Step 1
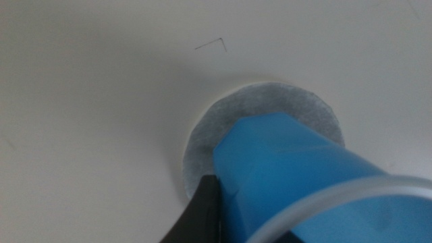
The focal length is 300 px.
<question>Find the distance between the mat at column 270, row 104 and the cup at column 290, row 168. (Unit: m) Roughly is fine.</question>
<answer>approximately 0.04 m</answer>
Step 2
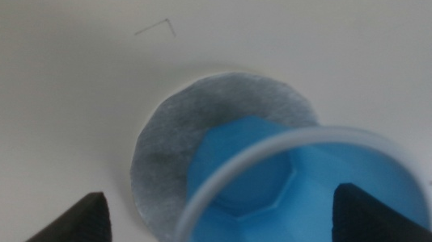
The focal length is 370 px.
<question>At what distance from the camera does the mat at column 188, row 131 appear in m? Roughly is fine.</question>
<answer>approximately 0.17 m</answer>
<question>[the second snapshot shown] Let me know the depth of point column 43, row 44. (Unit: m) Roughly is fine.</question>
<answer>approximately 0.15 m</answer>
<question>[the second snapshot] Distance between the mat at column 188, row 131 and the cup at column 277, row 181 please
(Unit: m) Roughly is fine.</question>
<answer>approximately 0.05 m</answer>
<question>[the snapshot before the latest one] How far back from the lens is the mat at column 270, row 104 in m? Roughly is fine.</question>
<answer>approximately 0.17 m</answer>
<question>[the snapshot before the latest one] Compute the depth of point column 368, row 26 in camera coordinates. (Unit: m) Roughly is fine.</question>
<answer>approximately 0.18 m</answer>
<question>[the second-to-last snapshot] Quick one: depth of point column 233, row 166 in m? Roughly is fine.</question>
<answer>approximately 0.16 m</answer>
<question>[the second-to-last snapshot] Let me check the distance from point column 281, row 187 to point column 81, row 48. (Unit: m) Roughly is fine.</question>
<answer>approximately 0.12 m</answer>
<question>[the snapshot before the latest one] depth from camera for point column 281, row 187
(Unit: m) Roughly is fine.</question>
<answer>approximately 0.16 m</answer>
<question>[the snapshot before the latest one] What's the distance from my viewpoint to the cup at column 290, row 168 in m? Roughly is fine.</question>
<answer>approximately 0.17 m</answer>
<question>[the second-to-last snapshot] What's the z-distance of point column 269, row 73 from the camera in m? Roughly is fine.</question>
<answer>approximately 0.17 m</answer>
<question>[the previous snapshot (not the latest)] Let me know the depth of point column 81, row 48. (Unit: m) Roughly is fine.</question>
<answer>approximately 0.15 m</answer>
